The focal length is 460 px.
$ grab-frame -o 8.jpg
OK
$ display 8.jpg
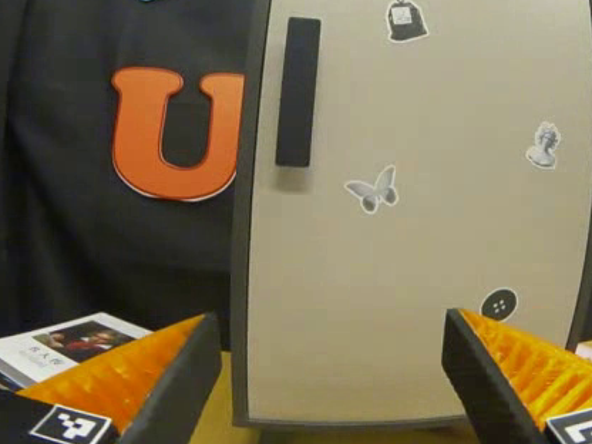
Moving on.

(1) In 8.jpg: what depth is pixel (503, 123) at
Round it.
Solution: 39 centimeters
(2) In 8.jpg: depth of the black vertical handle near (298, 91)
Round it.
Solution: 38 centimeters
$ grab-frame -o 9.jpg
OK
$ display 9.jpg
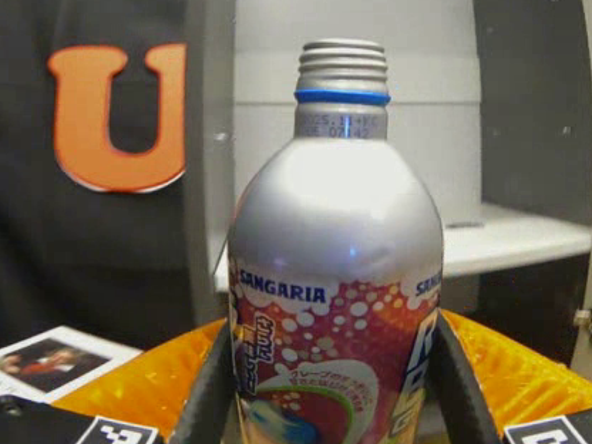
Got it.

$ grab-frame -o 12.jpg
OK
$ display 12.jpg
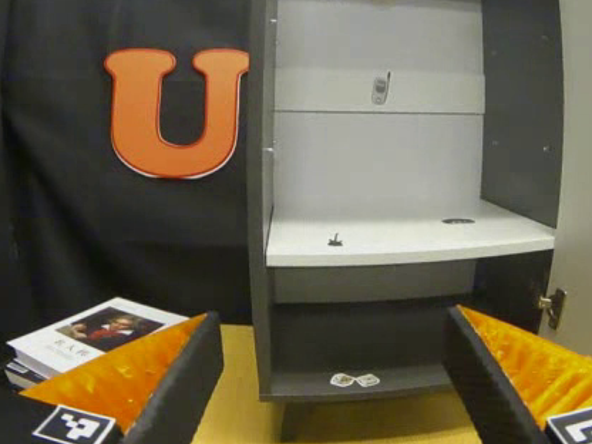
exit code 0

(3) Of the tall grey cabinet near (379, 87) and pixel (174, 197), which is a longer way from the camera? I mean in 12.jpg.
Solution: pixel (174, 197)
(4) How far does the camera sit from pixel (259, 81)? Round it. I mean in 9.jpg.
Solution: 51 centimeters
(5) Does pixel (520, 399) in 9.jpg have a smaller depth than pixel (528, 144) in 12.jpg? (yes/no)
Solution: yes
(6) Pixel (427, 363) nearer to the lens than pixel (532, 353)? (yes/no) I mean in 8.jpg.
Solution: no
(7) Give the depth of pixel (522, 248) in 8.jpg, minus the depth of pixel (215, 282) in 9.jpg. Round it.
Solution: 8 centimeters
